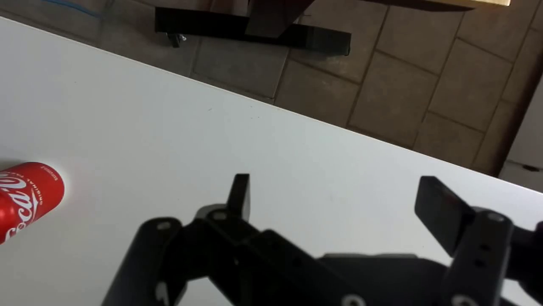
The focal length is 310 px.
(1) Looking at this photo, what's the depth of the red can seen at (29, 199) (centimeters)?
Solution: 33cm
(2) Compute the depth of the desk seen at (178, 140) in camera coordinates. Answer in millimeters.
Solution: 412mm
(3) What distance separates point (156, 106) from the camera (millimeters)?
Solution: 401mm
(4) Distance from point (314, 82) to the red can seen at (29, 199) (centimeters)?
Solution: 102cm
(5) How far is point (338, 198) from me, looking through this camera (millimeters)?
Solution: 459mm
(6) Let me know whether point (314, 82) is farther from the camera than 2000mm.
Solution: no
